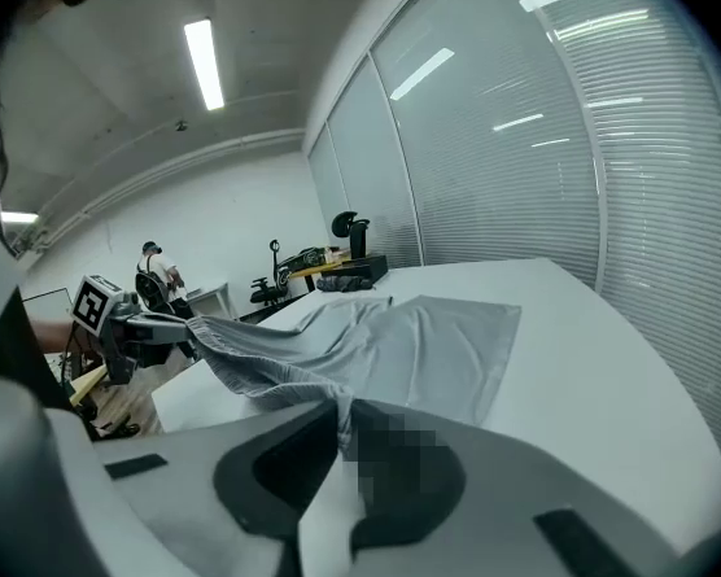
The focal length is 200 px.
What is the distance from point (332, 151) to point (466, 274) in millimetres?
2231

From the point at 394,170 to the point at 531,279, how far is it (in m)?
1.260

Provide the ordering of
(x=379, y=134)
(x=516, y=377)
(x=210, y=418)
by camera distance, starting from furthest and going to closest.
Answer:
(x=379, y=134) → (x=210, y=418) → (x=516, y=377)

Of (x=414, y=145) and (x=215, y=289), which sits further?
(x=215, y=289)

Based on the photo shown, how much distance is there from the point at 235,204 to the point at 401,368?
341.3cm

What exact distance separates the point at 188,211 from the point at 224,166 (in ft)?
2.975

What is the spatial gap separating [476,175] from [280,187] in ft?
9.578

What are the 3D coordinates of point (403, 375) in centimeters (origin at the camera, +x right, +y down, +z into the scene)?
(5.8, 11.4, 24.3)

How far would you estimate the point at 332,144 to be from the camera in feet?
6.656

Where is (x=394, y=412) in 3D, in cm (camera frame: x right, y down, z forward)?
(1.8, 6.4, 9.0)

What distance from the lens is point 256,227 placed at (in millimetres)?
2817

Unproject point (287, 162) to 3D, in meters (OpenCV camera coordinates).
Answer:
(-1.166, -2.073, 2.803)

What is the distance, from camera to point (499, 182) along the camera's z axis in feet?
2.551

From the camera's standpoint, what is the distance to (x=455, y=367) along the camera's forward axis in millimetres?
264

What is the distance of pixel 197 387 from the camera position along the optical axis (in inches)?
12.85

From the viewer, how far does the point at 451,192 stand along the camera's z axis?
41.17 inches

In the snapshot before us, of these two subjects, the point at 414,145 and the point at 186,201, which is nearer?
the point at 414,145

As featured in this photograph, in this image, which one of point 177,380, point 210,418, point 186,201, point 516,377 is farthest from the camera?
point 186,201

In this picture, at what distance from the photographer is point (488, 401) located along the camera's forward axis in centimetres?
19.9

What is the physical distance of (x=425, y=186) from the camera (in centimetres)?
119.0

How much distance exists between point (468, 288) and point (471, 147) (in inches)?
32.06

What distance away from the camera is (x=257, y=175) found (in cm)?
266.9

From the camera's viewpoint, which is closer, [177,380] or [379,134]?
[177,380]
